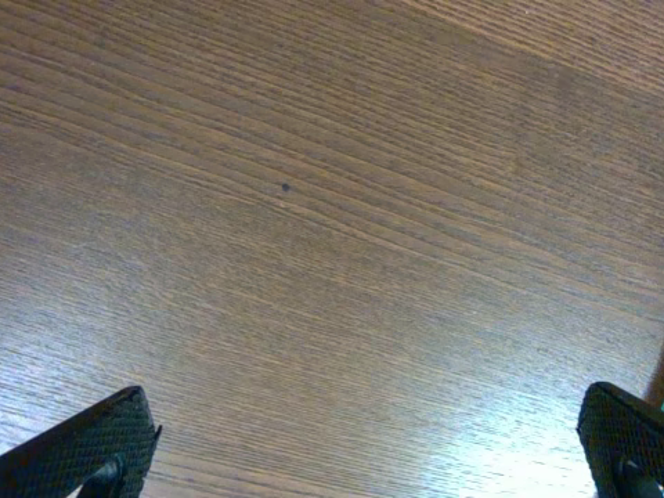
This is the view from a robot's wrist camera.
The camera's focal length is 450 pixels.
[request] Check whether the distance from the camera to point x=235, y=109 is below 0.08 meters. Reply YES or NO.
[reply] NO
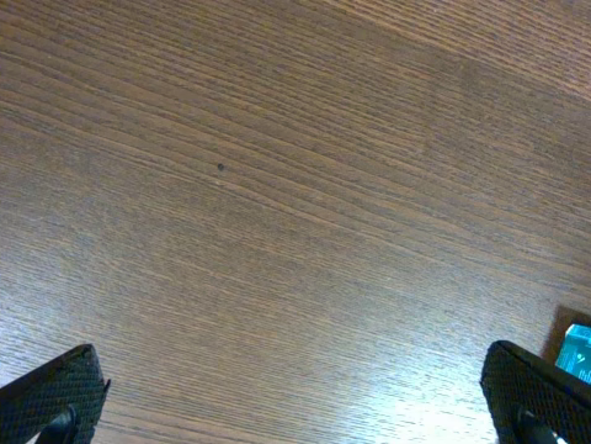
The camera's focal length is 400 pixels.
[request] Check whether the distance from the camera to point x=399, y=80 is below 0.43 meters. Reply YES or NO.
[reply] YES
